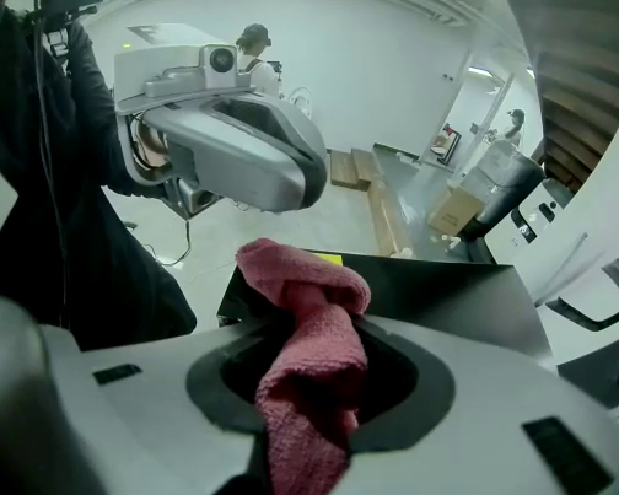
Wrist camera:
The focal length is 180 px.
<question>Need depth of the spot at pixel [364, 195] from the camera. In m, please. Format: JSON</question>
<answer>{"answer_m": 2.41}</answer>
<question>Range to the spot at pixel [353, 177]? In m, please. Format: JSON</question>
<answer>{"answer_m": 2.50}</answer>
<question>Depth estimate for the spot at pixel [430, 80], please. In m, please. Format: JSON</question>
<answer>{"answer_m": 1.82}</answer>
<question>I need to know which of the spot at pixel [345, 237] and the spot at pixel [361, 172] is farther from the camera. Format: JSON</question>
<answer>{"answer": "spot at pixel [361, 172]"}</answer>
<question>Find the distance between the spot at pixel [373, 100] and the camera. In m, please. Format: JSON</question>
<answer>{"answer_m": 2.23}</answer>
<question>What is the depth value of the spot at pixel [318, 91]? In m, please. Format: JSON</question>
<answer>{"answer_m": 2.21}</answer>
